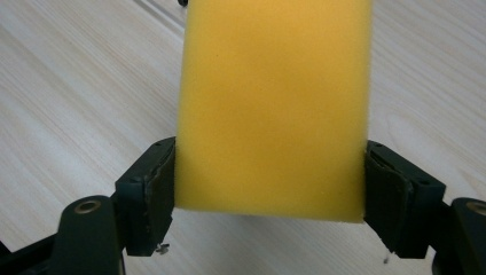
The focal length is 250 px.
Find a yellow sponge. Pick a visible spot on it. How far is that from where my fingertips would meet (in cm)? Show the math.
Where the fingertips would meet: pixel (262, 151), depth: about 11.2 cm
Yellow sponge: pixel (271, 146), depth: about 8.6 cm
Ahead = object depth - fingertip depth = 8.6 - 11.2 = -2.6 cm
Right of the fingertips: about 0.1 cm
Down from the fingertips: about -0.3 cm
Straight-line distance = sqrt(ahead^2 + right^2 + down^2) = sqrt((-2.6)^2 + 0.1^2 + (-0.3)^2) = 2.6 cm
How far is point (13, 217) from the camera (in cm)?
17.6
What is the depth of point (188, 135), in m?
0.088
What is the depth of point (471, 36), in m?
0.220
